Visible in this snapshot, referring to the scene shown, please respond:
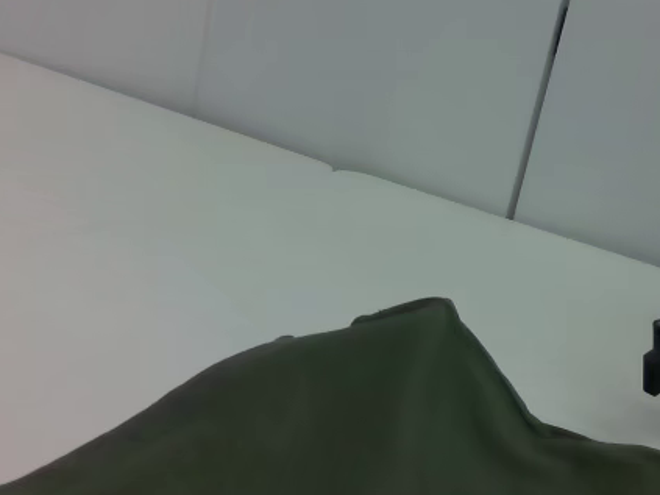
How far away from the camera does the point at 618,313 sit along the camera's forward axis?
2.231 ft

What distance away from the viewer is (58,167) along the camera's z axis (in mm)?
745

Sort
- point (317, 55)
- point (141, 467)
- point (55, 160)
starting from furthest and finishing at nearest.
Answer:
point (317, 55) > point (55, 160) > point (141, 467)

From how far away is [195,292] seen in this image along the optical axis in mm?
564

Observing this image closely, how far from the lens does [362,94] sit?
913 mm

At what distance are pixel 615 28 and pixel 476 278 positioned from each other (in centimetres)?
26.7

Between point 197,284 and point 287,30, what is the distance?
43.0 cm

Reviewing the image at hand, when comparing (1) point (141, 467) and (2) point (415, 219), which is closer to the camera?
(1) point (141, 467)

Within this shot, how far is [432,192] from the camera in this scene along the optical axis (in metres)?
0.902

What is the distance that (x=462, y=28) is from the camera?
0.852 metres

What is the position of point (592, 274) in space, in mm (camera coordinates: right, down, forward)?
(210, 21, 760)

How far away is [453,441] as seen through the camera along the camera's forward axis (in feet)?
1.443

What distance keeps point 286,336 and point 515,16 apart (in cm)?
46.5

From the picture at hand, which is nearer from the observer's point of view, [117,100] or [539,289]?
[539,289]

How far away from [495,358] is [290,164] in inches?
15.74

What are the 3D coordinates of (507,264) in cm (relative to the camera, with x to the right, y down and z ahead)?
(13.9, 1.3, 73.9)

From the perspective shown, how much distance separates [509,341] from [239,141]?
1.463 ft

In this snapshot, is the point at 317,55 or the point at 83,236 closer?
the point at 83,236

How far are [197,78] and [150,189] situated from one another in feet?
0.940

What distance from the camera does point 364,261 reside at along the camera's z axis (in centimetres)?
67.8

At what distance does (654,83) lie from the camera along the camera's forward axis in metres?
0.792

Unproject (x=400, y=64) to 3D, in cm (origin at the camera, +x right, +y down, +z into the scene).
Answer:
(6.6, -17.2, 88.7)

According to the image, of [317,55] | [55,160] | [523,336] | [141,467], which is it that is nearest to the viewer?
[141,467]
